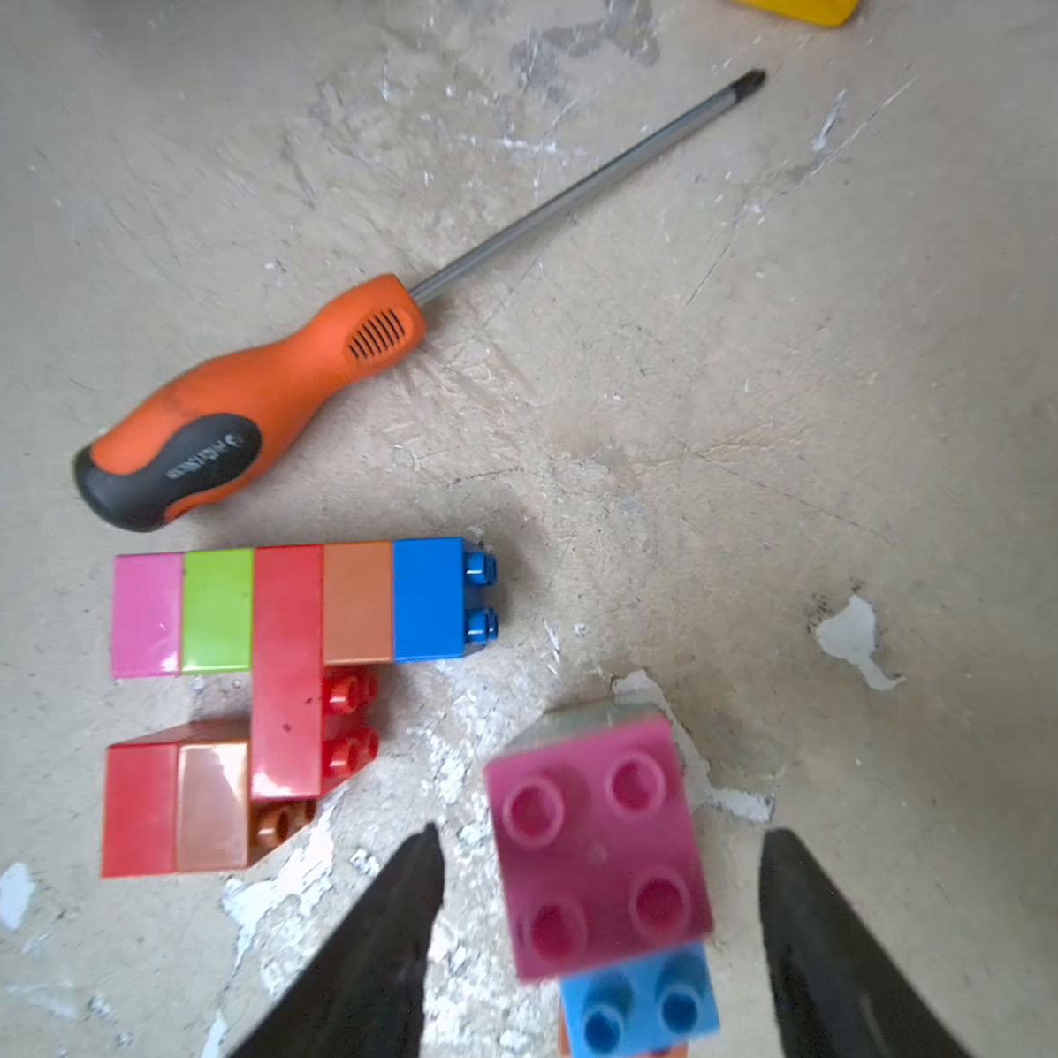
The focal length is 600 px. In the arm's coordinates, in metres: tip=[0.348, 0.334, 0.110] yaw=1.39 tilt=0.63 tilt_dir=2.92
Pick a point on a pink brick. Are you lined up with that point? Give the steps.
Pink brick: pixel (602, 871)
Spot straight below the gripper: (599, 867)
Offset right in the image ≈ 0.001 m
Offset up in the image ≈ 0.001 m
Image right, in the arm's axes = (cos(yaw), sin(yaw)) = (cos(1.39), sin(1.39)) = (0.180, 0.984)
Image up, in the arm's axes = (-sin(yaw), cos(yaw)) = (-0.984, 0.180)
Move = offset right × image right + offset up × image up = 0.001 × (0.180, 0.984) + 0.001 × (-0.984, 0.180) = (-0.001, 0.001) m
Goal = tip + move = (0.348, 0.334) + (-0.001, 0.001) = (0.347, 0.335) m
Length of the move = √((-0.001)² + 0.001²) = 0.001 m
Lined up (within 0.02 m)? 0.001 < 0.02, so yes
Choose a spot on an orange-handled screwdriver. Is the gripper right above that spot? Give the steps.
Orange-handled screwdriver: pixel (213, 429)
Spot straight below the gripper: (599, 867)
Offset right in the image ≈ -0.109 m
Offset up in the image ≈ 0.088 m
Image right, in the arm's axes = (cos(yaw), sin(yaw)) = (cos(1.39), sin(1.39)) = (0.180, 0.984)
Image up, in the arm's axes = (-sin(yaw), cos(yaw)) = (-0.984, 0.180)
Move = offset right × image right + offset up × image up = -0.109 × (0.180, 0.984) + 0.088 × (-0.984, 0.180) = (-0.106, -0.091) m
Goal = tip + move = (0.348, 0.334) + (-0.106, -0.091) = (0.242, 0.243) m
Length of the move = √((-0.106)² + (-0.091)²) = 0.140 m
Lined up (within 0.02 m)? 0.140 ≥ 0.02, so no
